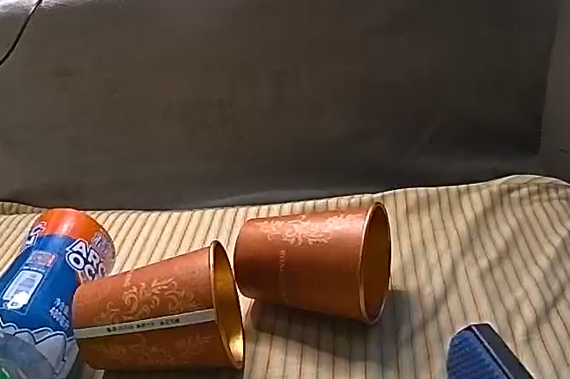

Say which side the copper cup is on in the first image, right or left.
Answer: left
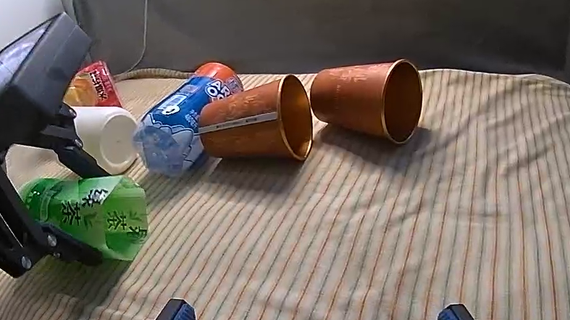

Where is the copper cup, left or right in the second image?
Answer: right
